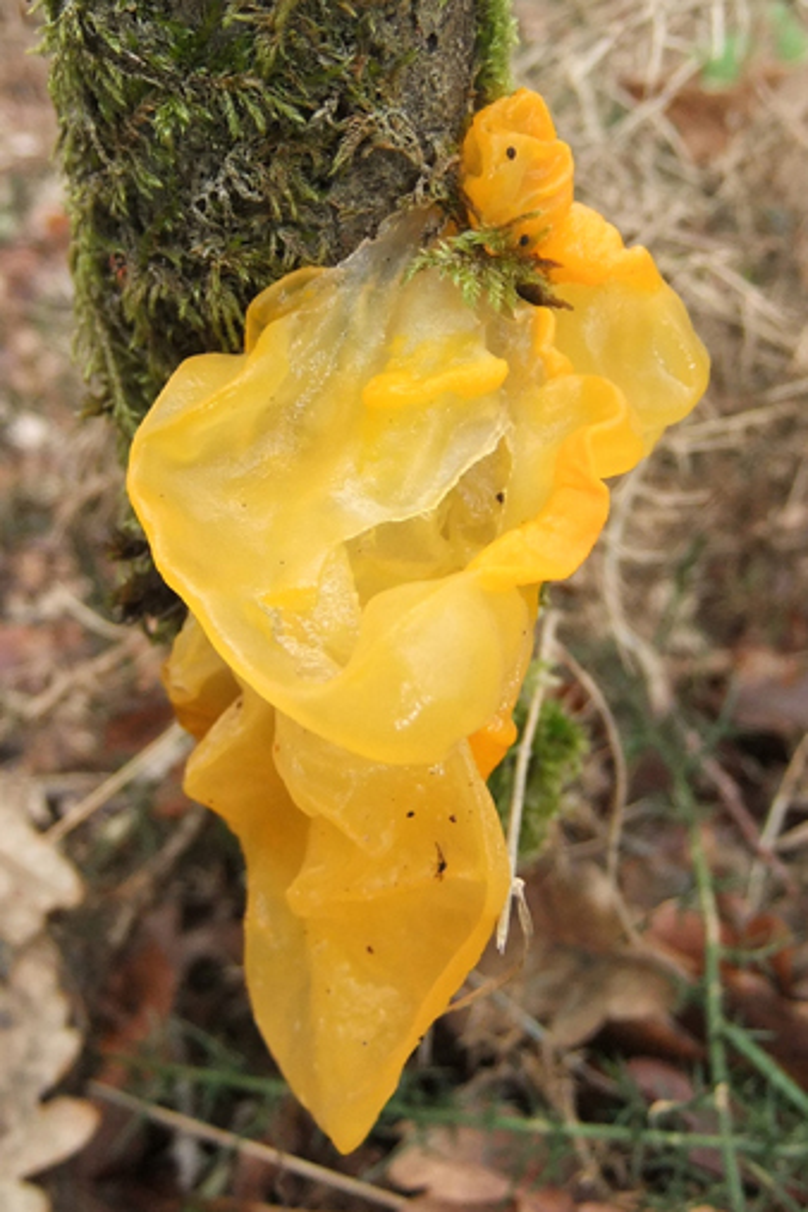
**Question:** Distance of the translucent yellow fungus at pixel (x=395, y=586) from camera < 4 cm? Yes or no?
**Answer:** no

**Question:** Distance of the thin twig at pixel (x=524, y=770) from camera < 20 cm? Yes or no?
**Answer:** yes

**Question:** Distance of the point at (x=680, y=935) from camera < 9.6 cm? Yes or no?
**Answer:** no

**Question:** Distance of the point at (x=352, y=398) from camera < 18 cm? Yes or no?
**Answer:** yes

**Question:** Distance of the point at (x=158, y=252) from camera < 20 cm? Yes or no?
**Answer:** yes

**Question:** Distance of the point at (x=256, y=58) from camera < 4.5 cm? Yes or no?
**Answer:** no

